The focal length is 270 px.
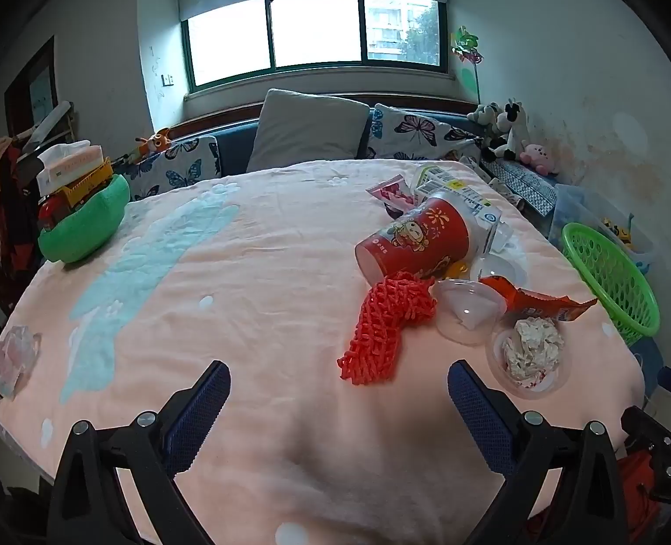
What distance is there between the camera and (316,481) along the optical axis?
0.460 feet

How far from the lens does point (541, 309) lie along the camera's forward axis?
17.1 cm

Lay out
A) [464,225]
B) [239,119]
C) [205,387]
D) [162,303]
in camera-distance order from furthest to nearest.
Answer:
1. [239,119]
2. [162,303]
3. [464,225]
4. [205,387]

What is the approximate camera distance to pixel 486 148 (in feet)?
3.784

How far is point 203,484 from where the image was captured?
0.133 m

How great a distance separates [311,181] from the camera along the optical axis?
522 mm

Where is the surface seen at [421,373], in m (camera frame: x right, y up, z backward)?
(0.071, -0.082, -0.202)

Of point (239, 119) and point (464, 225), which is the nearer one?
point (464, 225)

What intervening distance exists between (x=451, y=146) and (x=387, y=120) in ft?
1.112

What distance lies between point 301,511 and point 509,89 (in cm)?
183.0

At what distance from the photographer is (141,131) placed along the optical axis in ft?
3.695

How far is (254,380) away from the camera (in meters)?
0.205

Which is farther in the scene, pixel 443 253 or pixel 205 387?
pixel 443 253

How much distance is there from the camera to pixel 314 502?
5.04 inches

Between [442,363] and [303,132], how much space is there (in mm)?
1169

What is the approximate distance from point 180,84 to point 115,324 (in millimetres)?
2059

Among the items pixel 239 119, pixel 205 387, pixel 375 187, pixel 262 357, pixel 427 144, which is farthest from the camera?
pixel 239 119

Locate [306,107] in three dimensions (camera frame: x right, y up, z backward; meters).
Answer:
(-0.132, 0.771, -1.079)

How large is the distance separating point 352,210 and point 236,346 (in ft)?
0.897

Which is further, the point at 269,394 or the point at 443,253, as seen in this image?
the point at 443,253

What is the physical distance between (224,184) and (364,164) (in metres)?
0.328

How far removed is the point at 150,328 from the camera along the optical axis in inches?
10.04

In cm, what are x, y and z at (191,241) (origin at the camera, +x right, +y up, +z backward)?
(-23.1, 5.2, -38.9)
